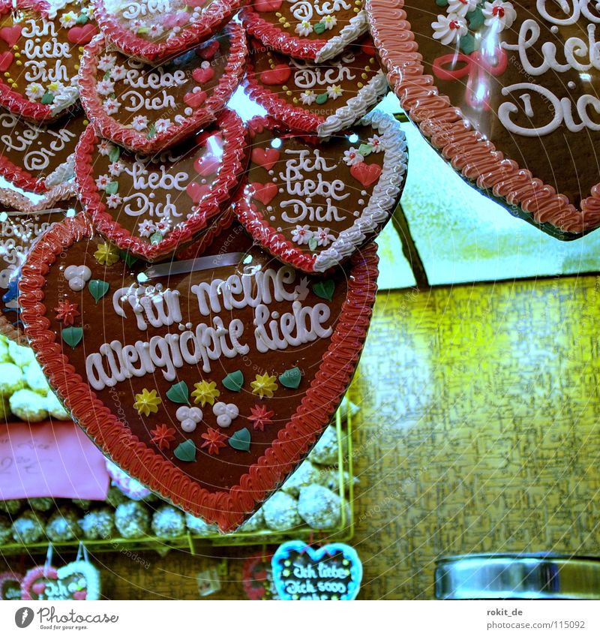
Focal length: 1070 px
width of the small pink heart cookie at (322, 190) - 17 centimeters
distance from the small pink heart cookie at (322, 190) to the large gingerbread heart at (197, 359) - 21 centimeters
true width of the large gingerbread heart at (197, 359) - 32 centimeters
